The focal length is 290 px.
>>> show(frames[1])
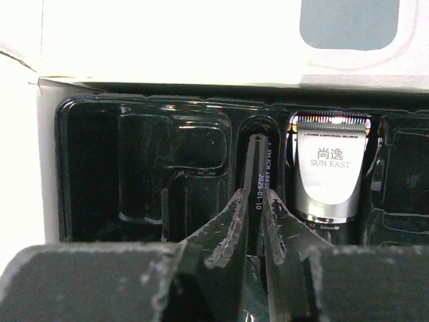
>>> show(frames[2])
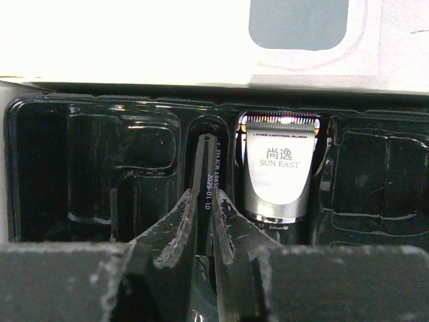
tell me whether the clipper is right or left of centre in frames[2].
right
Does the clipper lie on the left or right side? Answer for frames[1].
right
